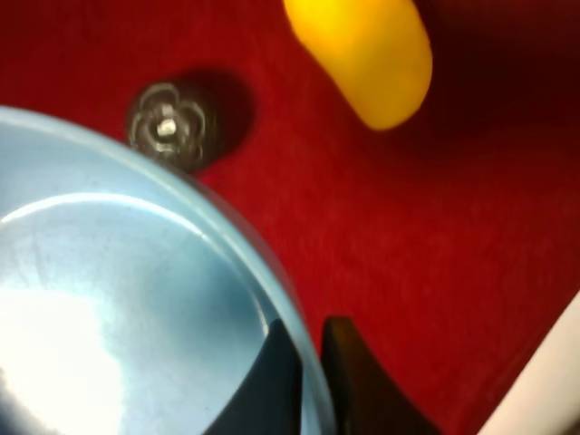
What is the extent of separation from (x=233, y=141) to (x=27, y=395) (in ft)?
0.776

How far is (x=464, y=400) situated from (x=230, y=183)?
0.707ft

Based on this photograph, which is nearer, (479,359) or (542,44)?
(542,44)

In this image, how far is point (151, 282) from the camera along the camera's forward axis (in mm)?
135

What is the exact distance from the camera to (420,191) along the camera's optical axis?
1.160 feet

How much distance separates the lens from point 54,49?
1.144 feet

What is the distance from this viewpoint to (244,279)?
134 millimetres

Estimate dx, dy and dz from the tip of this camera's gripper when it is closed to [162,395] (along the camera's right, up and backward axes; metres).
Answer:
(-0.036, -0.013, -0.014)

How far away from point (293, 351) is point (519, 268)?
0.294 m

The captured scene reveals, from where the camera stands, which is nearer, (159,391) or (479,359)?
(159,391)

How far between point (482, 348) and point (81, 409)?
29.5 cm

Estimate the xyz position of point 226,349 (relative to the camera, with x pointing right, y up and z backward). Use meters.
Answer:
(-0.017, -0.032, -0.137)

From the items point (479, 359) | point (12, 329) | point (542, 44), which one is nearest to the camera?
point (12, 329)

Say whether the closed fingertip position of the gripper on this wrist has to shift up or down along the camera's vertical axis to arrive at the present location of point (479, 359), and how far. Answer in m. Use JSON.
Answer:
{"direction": "down", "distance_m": 0.063}

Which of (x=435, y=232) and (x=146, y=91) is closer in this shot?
(x=146, y=91)

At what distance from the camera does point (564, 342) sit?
367mm

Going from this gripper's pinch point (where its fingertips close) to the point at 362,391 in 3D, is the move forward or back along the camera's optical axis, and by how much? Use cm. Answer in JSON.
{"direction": "back", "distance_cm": 3.4}

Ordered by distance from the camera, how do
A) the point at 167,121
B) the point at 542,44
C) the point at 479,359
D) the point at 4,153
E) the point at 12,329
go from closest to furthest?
the point at 4,153
the point at 12,329
the point at 167,121
the point at 542,44
the point at 479,359

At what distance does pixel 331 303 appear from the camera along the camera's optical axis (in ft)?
1.214

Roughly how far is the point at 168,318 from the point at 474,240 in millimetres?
266

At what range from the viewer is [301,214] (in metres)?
0.360

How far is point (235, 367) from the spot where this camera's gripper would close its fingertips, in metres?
0.024

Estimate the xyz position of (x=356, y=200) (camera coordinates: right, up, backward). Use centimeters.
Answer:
(4.0, 1.3, -35.7)

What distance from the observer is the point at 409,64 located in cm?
29.5

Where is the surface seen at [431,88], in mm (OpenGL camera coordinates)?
(84, 82, -341)

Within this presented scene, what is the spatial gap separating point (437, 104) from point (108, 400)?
0.891 feet

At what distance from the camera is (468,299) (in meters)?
0.365
